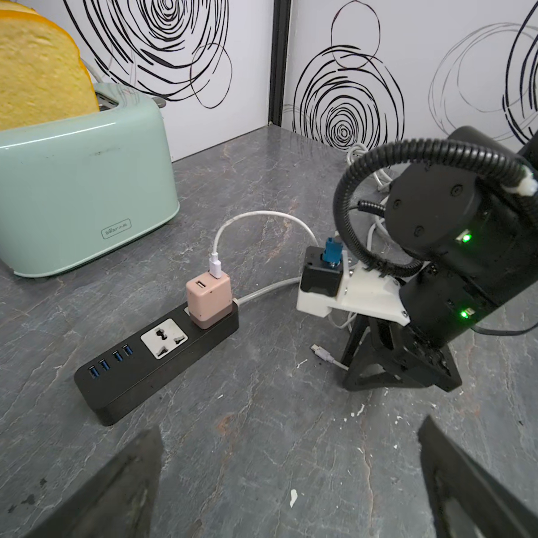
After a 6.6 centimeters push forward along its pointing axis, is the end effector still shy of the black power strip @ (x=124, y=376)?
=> yep
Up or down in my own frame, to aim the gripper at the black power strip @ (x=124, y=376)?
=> down
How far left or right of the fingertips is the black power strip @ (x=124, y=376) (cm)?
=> left by 14.7 centimeters
